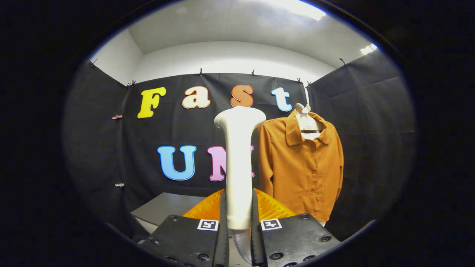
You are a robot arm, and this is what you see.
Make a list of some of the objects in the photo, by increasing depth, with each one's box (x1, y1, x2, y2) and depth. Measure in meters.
orange button-up shirt: [258, 109, 344, 222], 0.409 m
white clothes hanger: [295, 103, 323, 140], 0.448 m
yellow letter F: [137, 87, 166, 119], 0.776 m
blue letter U: [157, 145, 196, 181], 0.807 m
pink letter N: [207, 145, 255, 181], 0.911 m
brown letter S: [230, 85, 253, 107], 1.006 m

